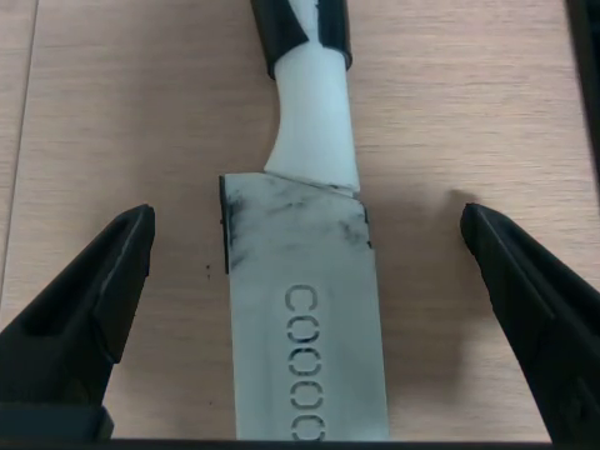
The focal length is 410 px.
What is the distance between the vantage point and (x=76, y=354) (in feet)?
0.240

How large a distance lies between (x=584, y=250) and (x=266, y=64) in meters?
0.124

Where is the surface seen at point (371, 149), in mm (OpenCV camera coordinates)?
(25, -27, 145)

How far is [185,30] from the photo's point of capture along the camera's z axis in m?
0.155

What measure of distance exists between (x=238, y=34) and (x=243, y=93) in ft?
0.084

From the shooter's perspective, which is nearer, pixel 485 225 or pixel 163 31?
pixel 485 225

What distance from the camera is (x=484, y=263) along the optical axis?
0.114 meters

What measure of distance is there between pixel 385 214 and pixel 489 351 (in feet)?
0.178

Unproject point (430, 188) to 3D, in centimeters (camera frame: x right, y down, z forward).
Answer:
(4.5, -1.3, 14.2)

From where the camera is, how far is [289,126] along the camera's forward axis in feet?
0.424

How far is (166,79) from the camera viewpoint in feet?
0.493

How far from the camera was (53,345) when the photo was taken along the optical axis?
0.070m

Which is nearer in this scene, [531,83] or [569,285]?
[569,285]

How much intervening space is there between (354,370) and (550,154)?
0.337 ft

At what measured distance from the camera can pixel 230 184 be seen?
0.400ft

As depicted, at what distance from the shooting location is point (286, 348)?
0.376ft

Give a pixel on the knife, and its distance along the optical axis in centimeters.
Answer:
(308, 288), 11.8 centimeters

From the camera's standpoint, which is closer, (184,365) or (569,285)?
(569,285)
